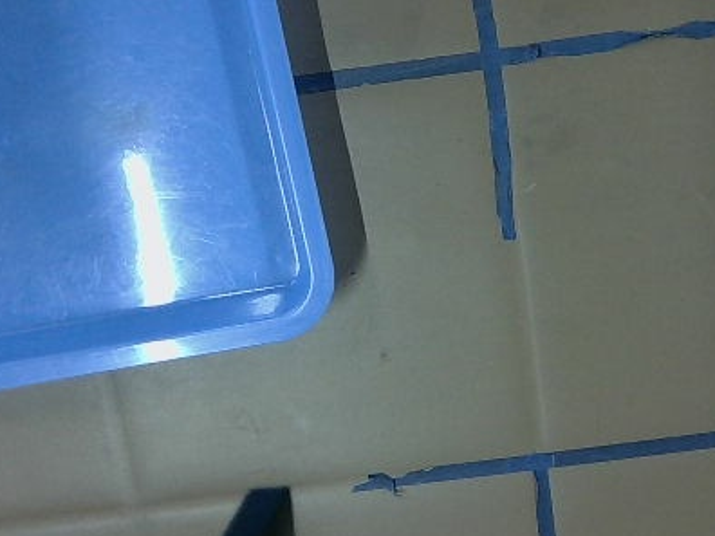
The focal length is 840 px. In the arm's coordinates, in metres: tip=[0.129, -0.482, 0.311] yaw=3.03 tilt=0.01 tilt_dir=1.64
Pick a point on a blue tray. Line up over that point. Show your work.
Blue tray: at (111, 210)
Where the gripper would land: (503, 233)
Gap right in the picture: about -0.219 m
Gap up in the picture: about 0.018 m
Picture right, in the arm's axes = (cos(yaw), sin(yaw)) = (cos(3.03), sin(3.03)) = (-0.994, 0.111)
Picture up, in the arm's axes = (-sin(yaw), cos(yaw)) = (-0.111, -0.994)
Move = gap right * picture right + gap up * picture up = -0.219 * (-0.994, 0.111) + 0.018 * (-0.111, -0.994) = (0.216, -0.042) m
New position = tip + move = (0.129, -0.482) + (0.216, -0.042) = (0.345, -0.524) m
Length of the move = sqrt(0.216^2 + (-0.042)^2) = 0.220 m
Lined up to begin with (within 0.02 m)? 0.220 >= 0.02, so no
